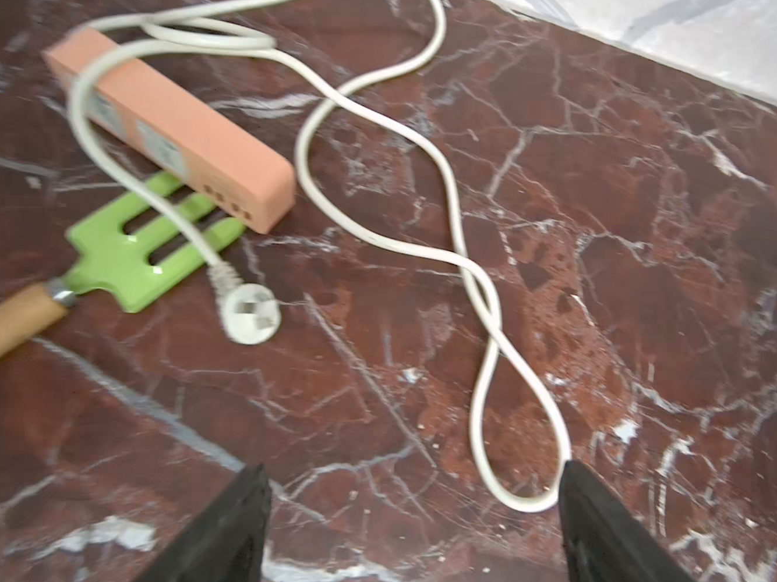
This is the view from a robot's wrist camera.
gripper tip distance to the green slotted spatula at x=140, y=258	9.6 inches
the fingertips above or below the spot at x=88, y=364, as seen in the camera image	below
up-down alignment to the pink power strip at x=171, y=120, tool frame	up: 2.1 inches
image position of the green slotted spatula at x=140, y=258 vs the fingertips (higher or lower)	higher
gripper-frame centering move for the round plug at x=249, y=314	left: 3.9 inches, down: 1.7 inches
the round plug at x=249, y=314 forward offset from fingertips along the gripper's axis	5.2 inches
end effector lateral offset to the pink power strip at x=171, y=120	left: 5.8 inches
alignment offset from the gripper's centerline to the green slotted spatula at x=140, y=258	left: 7.0 inches, down: 1.0 inches
